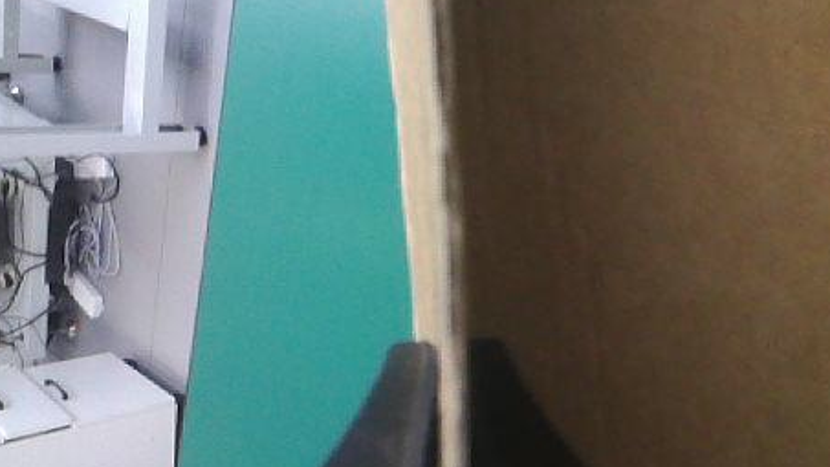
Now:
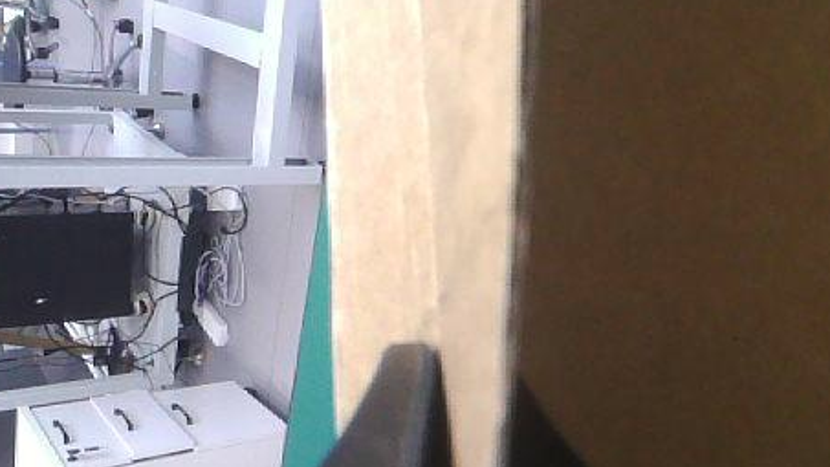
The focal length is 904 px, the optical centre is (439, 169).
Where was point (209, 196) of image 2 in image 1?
[76, 164]
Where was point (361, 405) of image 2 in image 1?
on the gripper
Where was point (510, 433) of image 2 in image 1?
on the gripper
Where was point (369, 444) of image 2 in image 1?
on the gripper
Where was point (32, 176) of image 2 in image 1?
out of view
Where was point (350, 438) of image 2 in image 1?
on the gripper
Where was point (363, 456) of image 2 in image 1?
on the gripper
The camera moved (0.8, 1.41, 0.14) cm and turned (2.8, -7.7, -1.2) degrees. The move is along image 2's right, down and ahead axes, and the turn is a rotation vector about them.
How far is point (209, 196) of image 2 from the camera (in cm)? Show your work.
Match in image 1: (76, 164)
Lens distortion: small
Without the rotation = (76, 164) rotated by (-2.8, 7.7, 1.2) degrees = (210, 201)
Parallax in y = 201 - 196 = 5 px, too small to triangulate
Depth by eye ~ 236.5 cm
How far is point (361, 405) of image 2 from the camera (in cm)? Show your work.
Match in image 1: it moves with the camera, so can't triangulate
Depth by eye ~ 9.8 cm
